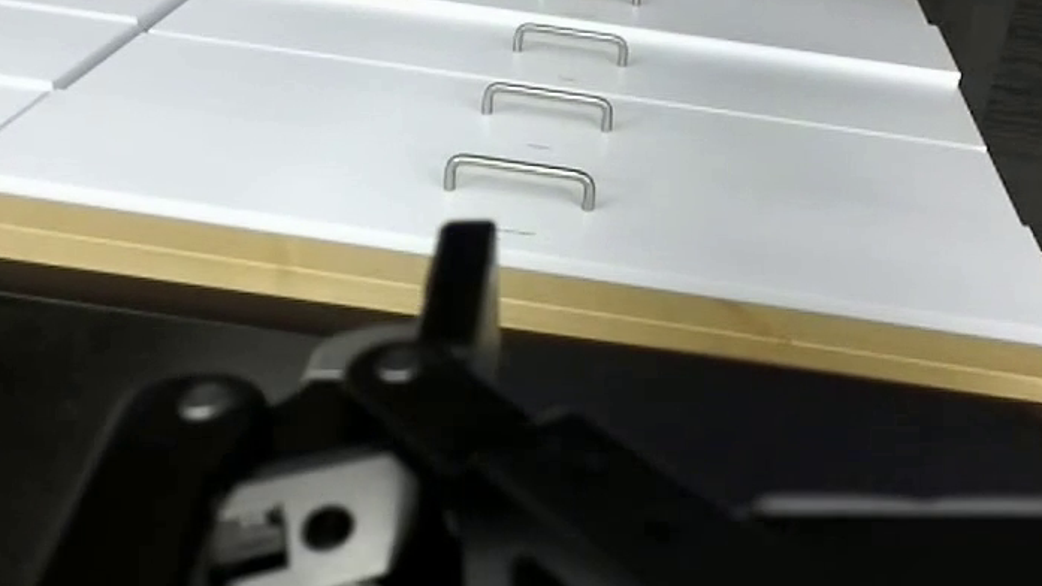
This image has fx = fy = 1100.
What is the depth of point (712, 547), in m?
0.083
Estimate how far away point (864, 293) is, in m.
0.727
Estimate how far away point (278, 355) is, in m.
0.676
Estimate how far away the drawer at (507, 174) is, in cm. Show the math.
True size ≈ 75.4 cm
Endpoints: (38, 106), (1036, 251)
Size in the image = √((1036 − 38)² + (251 − 106)²) = 1008 px
Distance from the camera = focal length × true size / size in the image = 1100 × 75.4 / 1008 = 82.3 cm
